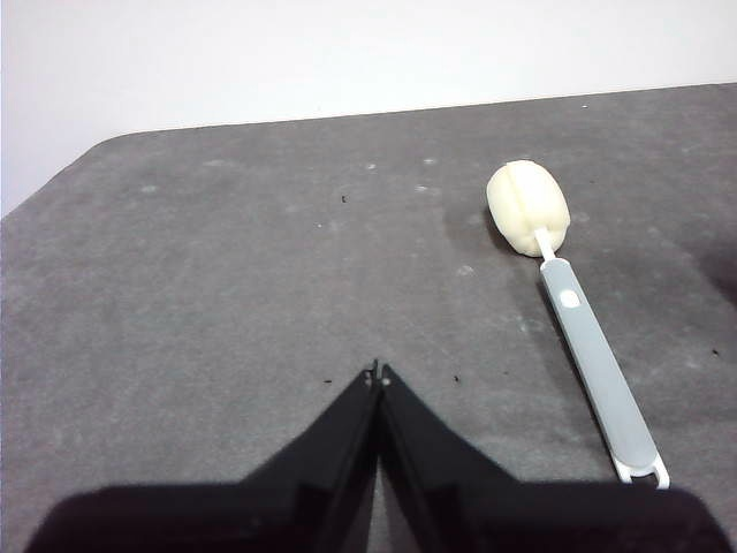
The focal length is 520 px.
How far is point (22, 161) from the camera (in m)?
0.730
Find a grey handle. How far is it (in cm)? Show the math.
Location: (633, 449)
Endpoints: (584, 383), (618, 369)
Apparent span = √((618 − 584)² + (383 − 369)²) = 37 px
True span ≈ 1.8 cm
Distance from the camera = focal length × true span / apparent span = 520 × 1.8 / 37 = 25.3 cm
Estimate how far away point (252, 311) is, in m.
0.357
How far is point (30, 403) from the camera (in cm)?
29.7
